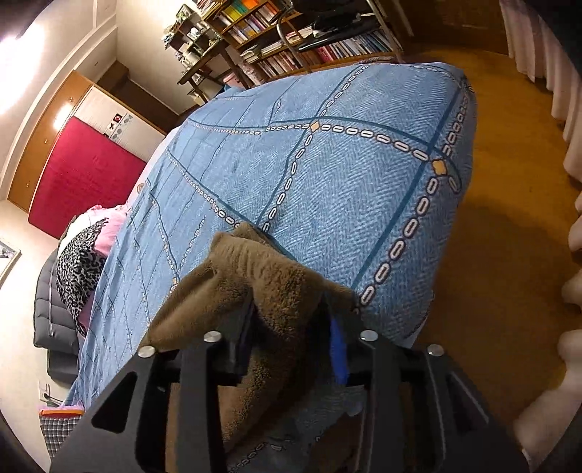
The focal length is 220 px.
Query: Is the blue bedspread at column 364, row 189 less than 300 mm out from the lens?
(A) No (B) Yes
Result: (B)
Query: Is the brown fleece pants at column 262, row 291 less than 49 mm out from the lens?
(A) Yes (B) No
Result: (B)
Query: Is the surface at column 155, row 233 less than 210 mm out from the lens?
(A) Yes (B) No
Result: (B)
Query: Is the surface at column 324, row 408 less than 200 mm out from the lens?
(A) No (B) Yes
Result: (B)
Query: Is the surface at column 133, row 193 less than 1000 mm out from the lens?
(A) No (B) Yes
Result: (A)
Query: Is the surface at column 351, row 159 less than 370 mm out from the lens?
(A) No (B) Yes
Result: (B)
